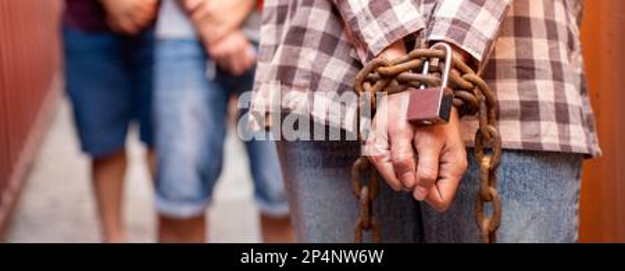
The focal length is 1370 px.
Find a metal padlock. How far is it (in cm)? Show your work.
Pixel: (432, 96)
Endpoints: (422, 124), (449, 46)
Size in pixels = √((449 - 422)² + (124 - 46)²) = 83 px
Real size ≈ 9.3 cm
Distance from the camera = focal length · real size / size in pixels = 1370 · 9.3 / 83 = 153.5 cm
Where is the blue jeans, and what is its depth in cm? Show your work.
Pixel: (409, 220)
Endpoints: (289, 192), (578, 200)
Size in pixels = √((578 - 289)² + (200 - 192)²) = 289 px
Real size ≈ 37.6 cm
Distance from the camera = focal length · real size / size in pixels = 1370 · 37.6 / 289 = 178.2 cm
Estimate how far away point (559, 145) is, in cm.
168.9
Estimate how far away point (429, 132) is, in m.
1.588
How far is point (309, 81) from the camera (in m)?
1.751
